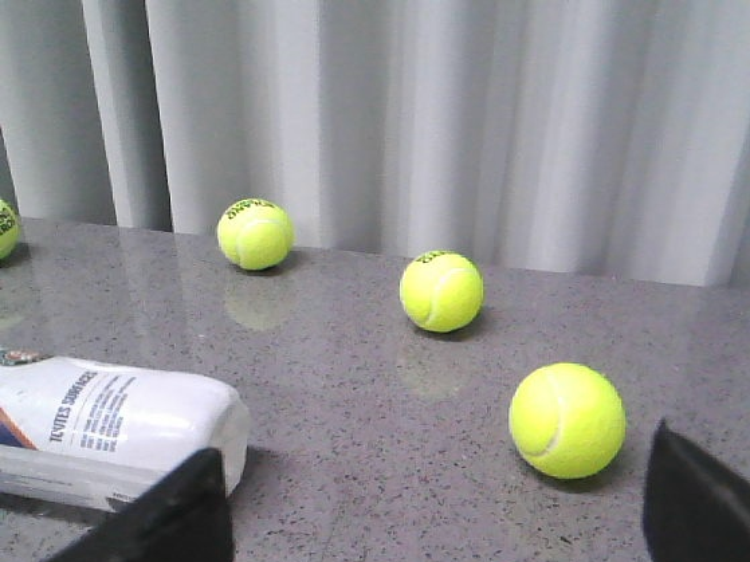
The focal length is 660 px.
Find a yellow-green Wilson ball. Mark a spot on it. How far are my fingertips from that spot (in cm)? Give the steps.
Where the fingertips would meet: at (442, 487), depth ≈ 11.7 cm
Yellow-green Wilson ball: at (568, 416), depth ≈ 36.5 cm
Ahead = object depth − fingertip depth = 36.5 − 11.7 = 24.8 cm
Right of the fingertips ≈ 7.6 cm
Down from the fingertips ≈ 2.9 cm
Total distance = √(ahead² + right² + down²) = √(24.8² + 7.6² + 2.9²) = 26.1 cm
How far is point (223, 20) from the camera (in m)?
0.633
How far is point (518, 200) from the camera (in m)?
0.678
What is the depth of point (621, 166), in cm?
65.4
